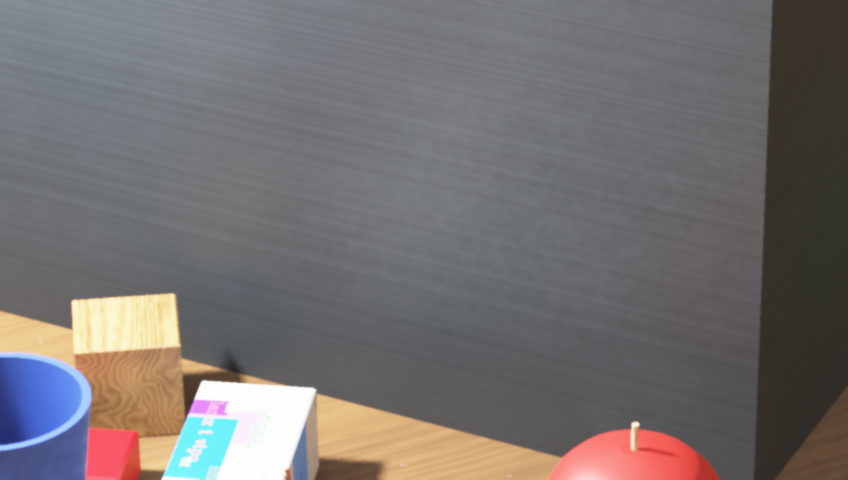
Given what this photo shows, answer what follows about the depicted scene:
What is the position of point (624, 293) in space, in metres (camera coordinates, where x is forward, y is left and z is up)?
(1.221, -0.075, -0.020)

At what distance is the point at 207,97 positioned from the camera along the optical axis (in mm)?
1274

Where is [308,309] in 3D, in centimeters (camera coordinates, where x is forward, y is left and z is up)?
(129.7, 4.6, -2.8)

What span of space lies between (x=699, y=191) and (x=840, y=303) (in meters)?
0.123

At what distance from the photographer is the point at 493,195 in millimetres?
1230

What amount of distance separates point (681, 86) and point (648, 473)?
0.140m

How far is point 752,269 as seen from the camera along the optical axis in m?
1.189

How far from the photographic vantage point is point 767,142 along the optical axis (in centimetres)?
116.3

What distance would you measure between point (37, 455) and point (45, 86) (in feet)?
0.754

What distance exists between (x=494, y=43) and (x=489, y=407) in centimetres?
15.7

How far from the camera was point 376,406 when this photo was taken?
130.2 centimetres

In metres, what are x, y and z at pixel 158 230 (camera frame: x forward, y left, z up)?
(1.316, 0.107, 0.004)

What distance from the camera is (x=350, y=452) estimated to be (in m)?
1.275

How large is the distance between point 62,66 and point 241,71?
85mm

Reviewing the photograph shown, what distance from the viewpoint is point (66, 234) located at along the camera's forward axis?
1.341 m

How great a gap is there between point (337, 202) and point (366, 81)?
0.186ft

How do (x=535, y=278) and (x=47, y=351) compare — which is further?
(x=47, y=351)

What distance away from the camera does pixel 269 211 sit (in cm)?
128.4

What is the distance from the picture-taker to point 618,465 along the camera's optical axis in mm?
1147
